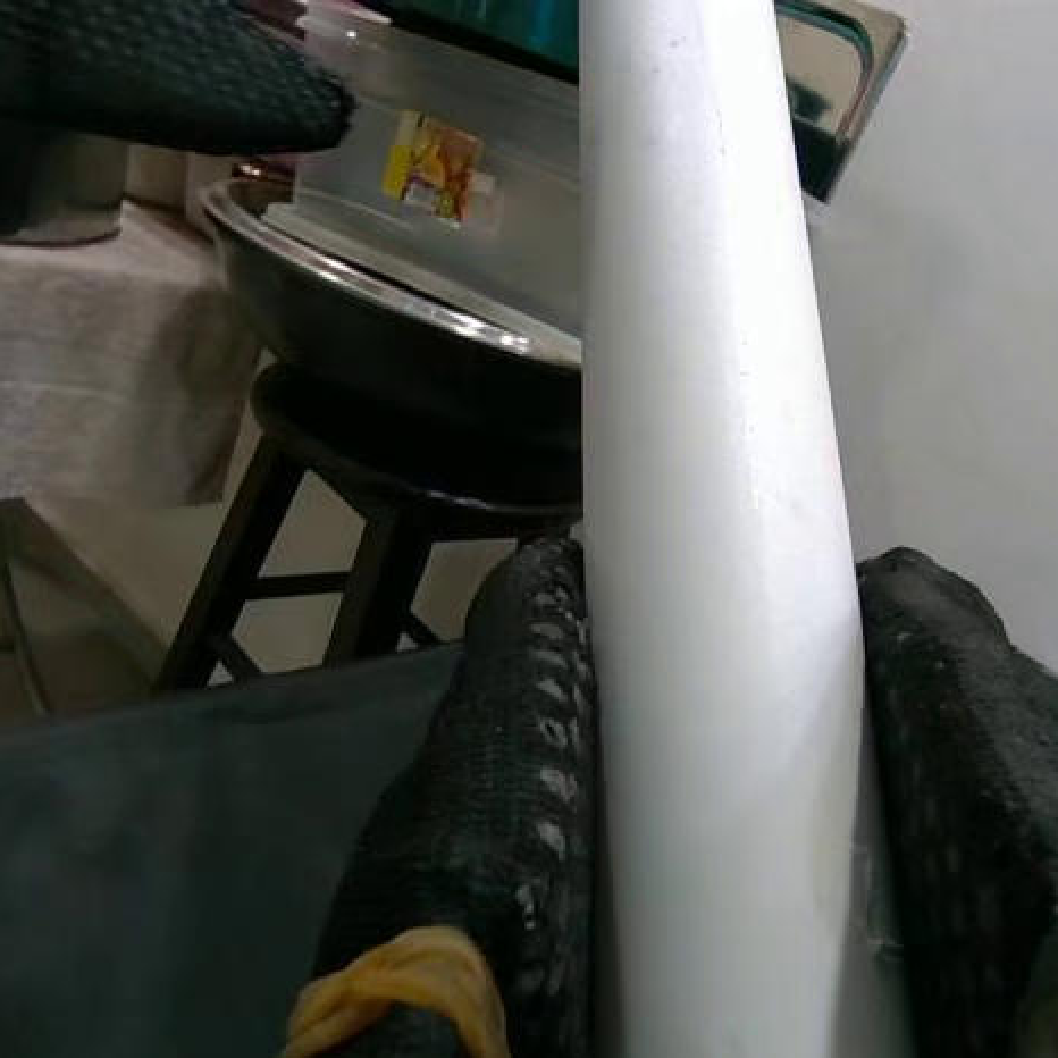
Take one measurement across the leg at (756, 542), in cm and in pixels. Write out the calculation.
Real size ≈ 2.4 cm
Endpoints: (584, 548), (849, 540)
Size in pixels = √((849 - 584)² + (548 - 540)²) = 265 px
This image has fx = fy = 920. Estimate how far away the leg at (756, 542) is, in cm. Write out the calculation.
Distance from the camera = focal length · real size / size in pixels = 920 · 2.4 / 265 = 8.3 cm
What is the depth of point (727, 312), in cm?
8.9
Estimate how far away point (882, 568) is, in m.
0.083
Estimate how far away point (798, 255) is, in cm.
9.7
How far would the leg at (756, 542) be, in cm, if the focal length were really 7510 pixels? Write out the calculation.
Distance from the camera = focal length · real size / size in pixels = 7510 · 2.4 / 265 = 68.0 cm
